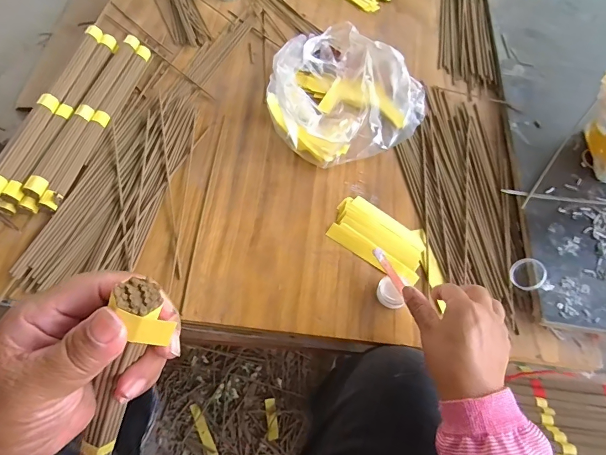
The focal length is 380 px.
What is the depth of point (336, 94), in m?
0.50
